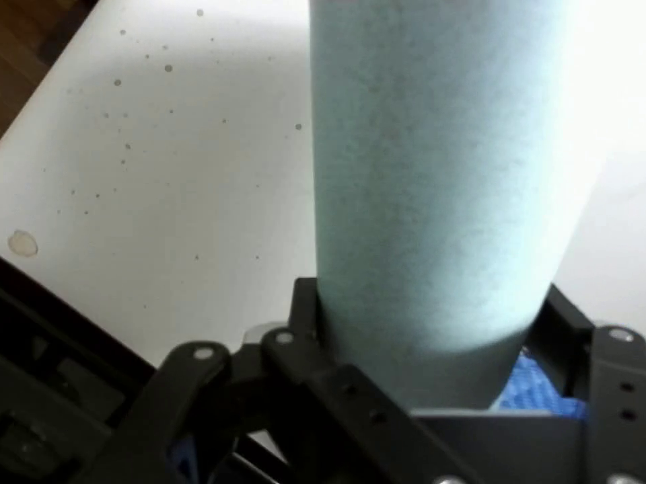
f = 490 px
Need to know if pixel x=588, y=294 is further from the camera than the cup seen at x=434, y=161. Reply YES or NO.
YES
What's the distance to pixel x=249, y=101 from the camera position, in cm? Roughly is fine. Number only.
21
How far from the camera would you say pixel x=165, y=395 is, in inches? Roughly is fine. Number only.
4
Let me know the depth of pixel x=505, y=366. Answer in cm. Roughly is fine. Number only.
14
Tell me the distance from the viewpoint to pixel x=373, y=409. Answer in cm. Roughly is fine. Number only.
9
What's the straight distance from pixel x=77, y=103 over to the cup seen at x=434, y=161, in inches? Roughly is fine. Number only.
7
